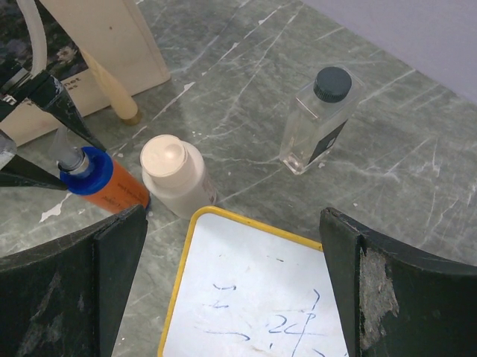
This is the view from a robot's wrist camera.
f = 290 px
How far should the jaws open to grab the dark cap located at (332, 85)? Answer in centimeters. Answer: Looks like 3.5 centimeters.
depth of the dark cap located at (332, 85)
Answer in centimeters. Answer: I'd say 28.8 centimeters.
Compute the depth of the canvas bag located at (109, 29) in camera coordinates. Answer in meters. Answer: I'd estimate 0.402 meters.
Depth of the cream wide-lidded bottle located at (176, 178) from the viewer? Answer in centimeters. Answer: The camera is 29.4 centimeters from the cream wide-lidded bottle located at (176, 178).
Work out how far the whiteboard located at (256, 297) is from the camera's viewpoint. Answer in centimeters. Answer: Roughly 29.5 centimeters.
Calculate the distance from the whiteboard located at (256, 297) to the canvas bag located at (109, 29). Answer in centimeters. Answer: Straight line: 39.6 centimeters.
